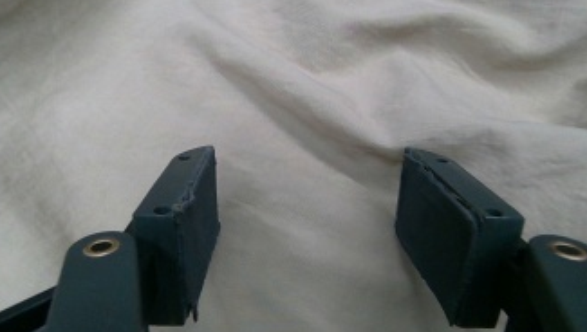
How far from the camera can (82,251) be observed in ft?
0.213

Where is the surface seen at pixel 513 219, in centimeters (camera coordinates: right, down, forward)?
(4.0, 1.0, 7.3)

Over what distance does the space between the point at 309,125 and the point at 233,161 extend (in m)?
0.031

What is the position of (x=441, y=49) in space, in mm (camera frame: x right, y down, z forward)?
(57, -45, 153)

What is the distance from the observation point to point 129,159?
0.143 meters

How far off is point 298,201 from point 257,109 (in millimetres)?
39

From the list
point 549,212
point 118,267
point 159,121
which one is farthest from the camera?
point 159,121

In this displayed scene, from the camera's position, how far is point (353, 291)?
0.128m

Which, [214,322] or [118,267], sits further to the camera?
[214,322]

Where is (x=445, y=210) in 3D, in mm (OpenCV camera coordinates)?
(32, 9, 84)

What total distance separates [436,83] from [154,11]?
11.9 centimetres

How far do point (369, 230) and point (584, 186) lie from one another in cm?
7.0

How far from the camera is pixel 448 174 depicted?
0.295ft

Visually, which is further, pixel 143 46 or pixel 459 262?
pixel 143 46

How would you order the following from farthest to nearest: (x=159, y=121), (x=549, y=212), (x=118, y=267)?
(x=159, y=121) > (x=549, y=212) > (x=118, y=267)

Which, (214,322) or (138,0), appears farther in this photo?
(138,0)

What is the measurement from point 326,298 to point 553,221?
0.225ft

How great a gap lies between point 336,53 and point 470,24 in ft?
0.169

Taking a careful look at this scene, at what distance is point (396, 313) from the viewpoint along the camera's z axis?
0.396 feet

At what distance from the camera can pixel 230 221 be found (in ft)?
0.431

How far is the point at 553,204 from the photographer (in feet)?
0.372

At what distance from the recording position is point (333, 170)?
142mm

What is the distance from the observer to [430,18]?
0.156 metres
